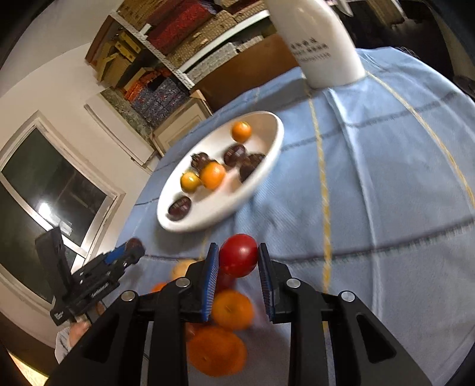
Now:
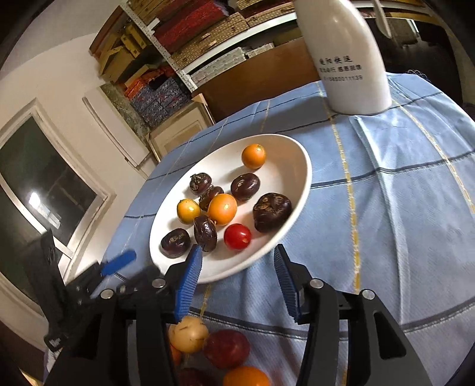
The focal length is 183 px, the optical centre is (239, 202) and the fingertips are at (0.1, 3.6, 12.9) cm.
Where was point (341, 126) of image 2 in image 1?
[316, 98]
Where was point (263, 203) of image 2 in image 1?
[244, 161]
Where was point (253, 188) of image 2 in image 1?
[241, 155]
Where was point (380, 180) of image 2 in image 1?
[344, 132]
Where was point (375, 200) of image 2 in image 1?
[340, 148]
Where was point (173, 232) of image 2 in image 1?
[178, 200]
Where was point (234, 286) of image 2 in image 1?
[226, 232]
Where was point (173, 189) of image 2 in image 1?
[175, 169]
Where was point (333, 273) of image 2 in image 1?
[303, 205]
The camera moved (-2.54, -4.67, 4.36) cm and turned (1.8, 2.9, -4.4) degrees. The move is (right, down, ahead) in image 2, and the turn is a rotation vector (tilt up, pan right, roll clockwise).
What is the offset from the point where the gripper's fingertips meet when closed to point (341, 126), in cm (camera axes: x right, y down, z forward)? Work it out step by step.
Match in image 1: (316, 98)
Lens distortion: large, but it has little effect on this depth
With the camera's turn undone = (316, 98) rotated by (-1.8, -2.9, 4.4) degrees = (311, 113)
Disparity in x = 311 − 341 = -30 px
Pixels from centre = 311 − 239 = 72 px
Depth = (focal length × move right − pixels from centre × move ahead) / disparity = (183 × (-2.54) − 72 × 4.36) / (-30) = (-464.82 − 313.92) / (-30) = -778.74 / (-30) = 26.0 cm
Right of the camera ≈ 17.6 cm
Down from the camera ≈ -13.1 cm
Offset = (right, down, depth) − fingertips = (17.6, -13.1, 26.0) − (0.1, 3.6, 12.9) = (17.5, -16.7, 13.1) cm
Between the fingers? no
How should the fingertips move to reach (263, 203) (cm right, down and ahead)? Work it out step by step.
Match in image 1: (244, 161)
Lens distortion: small
With the camera's turn undone = (244, 161) rotated by (-1.8, -2.9, 4.4) degrees = (238, 167)
Disparity in y = 167 − 203 = -36 px
Pixels from centre = 167 − 202 = -35 px
Depth = (focal length × move down − pixels from centre × move ahead) / disparity = (183 × (-4.67) − (-35) × 4.36) / (-36) = (-854.61 − (-152.6)) / (-36) = -702.01 / (-36) = 19.5 cm
Right of the camera = (x − centre x) × depth / focal length = (263 − 239) × 19.5 / 183 = 2.6 cm
Down from the camera = (y − centre y) × depth / focal length = (203 − 202) × 19.5 / 183 = 0.1 cm
Offset = (right, down, depth) − fingertips = (2.6, 0.1, 19.5) − (0.1, 3.6, 12.9) = (2.5, -3.5, 6.6) cm
Between the fingers? no
